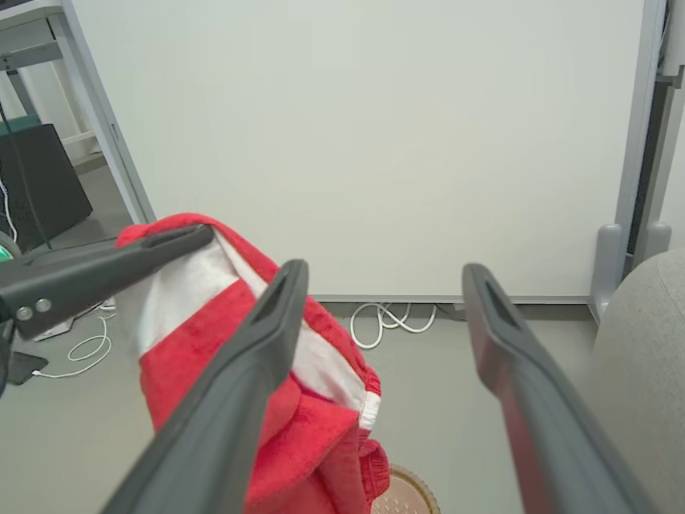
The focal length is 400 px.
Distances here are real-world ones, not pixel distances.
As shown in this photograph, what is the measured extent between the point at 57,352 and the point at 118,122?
638 mm

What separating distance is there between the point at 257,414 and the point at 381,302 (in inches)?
32.15

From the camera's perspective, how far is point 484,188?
685mm

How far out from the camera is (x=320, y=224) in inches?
32.55

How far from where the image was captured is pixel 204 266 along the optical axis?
0.181 metres

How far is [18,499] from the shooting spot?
69.7 centimetres

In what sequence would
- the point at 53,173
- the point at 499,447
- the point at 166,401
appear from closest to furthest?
the point at 166,401
the point at 499,447
the point at 53,173

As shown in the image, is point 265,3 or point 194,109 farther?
point 194,109

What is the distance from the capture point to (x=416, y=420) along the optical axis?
66.6cm

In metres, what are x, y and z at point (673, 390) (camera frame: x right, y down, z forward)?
(0.269, 0.109, 0.284)

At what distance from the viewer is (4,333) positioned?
0.446 ft

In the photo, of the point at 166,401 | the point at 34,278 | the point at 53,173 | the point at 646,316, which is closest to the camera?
the point at 34,278

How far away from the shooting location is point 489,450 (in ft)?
1.931

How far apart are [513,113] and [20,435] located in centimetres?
112.6

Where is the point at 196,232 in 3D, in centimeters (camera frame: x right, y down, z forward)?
(-6.4, -1.1, 17.8)

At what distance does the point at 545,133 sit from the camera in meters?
0.609

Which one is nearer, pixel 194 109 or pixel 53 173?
pixel 194 109

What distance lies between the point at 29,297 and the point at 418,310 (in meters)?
0.837

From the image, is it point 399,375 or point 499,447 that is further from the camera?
point 399,375

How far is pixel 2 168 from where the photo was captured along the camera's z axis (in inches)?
66.66

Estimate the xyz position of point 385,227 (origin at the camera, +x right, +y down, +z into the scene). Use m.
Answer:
(0.086, -0.060, 0.784)

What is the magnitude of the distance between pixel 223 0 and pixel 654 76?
2.280 ft

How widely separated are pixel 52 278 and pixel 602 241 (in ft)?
2.555
